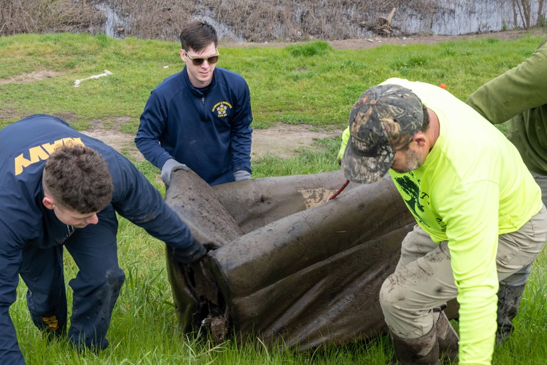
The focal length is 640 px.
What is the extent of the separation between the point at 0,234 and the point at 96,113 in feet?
21.8

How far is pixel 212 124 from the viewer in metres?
4.26

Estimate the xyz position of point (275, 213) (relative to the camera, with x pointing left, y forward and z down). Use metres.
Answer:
(-0.01, 4.32, 0.21)

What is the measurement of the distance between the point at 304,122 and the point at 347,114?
60 centimetres

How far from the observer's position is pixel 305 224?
314 cm

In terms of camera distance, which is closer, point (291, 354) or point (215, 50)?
point (291, 354)

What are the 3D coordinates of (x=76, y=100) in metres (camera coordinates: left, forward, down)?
(2.95, 9.48, -1.22)

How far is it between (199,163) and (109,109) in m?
5.15

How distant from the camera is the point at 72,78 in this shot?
10.6m

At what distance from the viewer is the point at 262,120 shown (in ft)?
28.3

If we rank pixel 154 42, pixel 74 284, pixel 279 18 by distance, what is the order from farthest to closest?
1. pixel 279 18
2. pixel 154 42
3. pixel 74 284

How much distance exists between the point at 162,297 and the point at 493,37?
12317mm

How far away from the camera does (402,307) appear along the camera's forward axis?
2.84 meters

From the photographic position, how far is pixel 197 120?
166 inches

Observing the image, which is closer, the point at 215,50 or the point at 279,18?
the point at 215,50

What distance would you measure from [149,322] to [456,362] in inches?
65.9

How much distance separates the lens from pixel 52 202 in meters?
2.46

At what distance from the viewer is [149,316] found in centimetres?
358

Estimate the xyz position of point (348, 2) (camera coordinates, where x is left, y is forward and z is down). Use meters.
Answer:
(-1.91, 16.32, -4.60)

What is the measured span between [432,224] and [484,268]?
0.50 m

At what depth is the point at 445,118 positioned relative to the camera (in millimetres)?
2420

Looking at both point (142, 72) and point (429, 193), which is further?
point (142, 72)

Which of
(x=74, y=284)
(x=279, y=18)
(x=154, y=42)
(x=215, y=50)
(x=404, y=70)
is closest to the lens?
(x=74, y=284)
